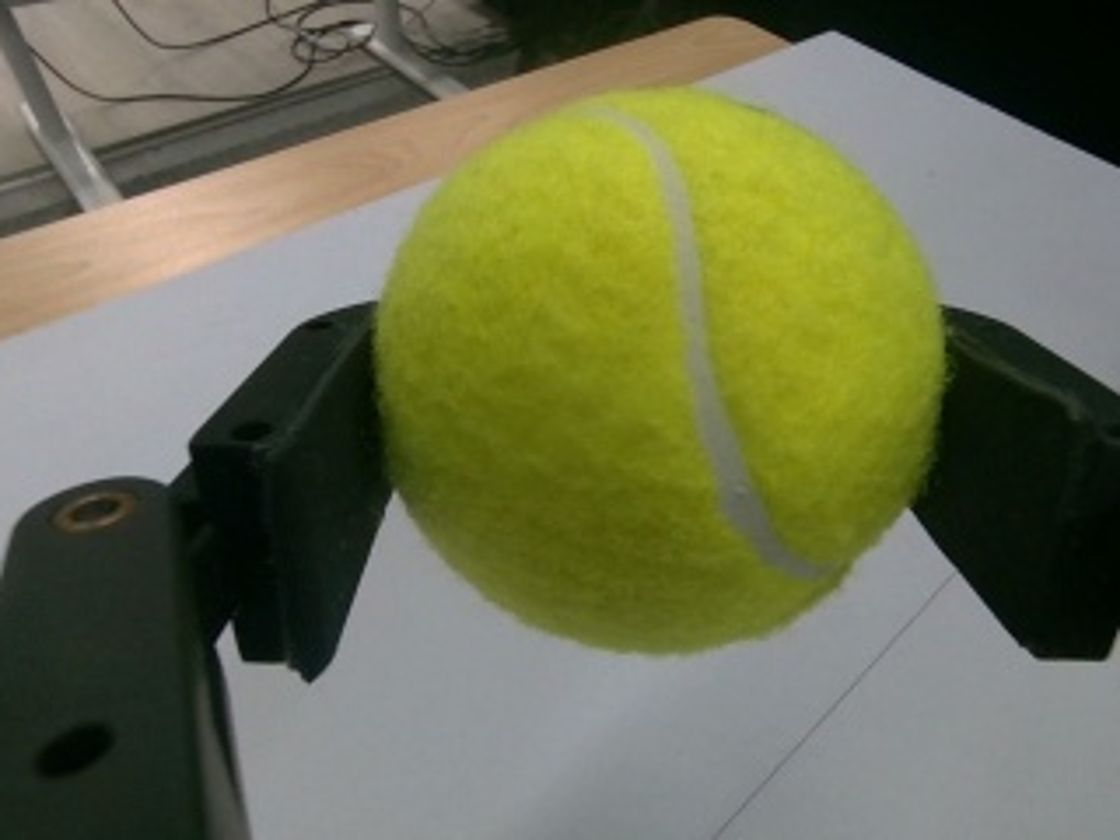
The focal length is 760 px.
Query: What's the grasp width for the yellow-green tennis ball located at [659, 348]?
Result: That'd be about 5.3 cm.
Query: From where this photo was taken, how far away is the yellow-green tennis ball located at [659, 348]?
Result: The depth is 5.9 cm.
